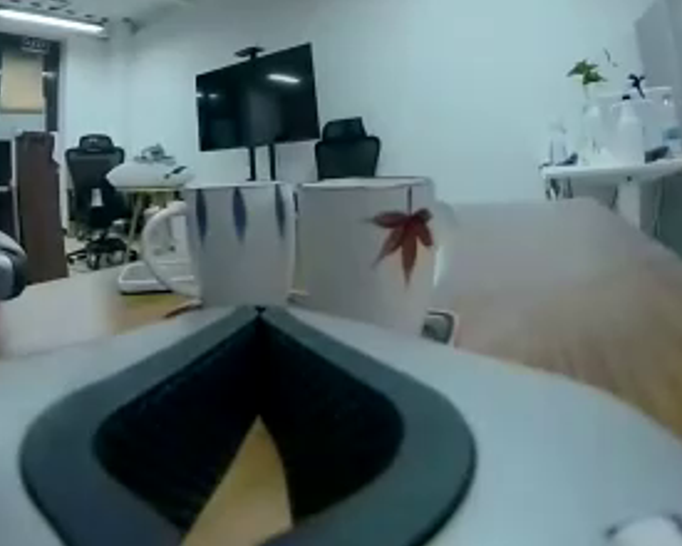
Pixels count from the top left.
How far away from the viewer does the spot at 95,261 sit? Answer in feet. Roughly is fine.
9 feet
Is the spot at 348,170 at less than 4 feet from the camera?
nope
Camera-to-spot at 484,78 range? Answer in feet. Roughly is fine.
7 feet
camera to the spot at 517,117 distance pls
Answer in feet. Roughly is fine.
7 feet
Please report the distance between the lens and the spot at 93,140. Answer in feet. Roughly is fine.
8 feet
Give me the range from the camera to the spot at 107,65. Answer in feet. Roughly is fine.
11 feet
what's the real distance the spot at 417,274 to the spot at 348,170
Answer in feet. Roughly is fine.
8 feet
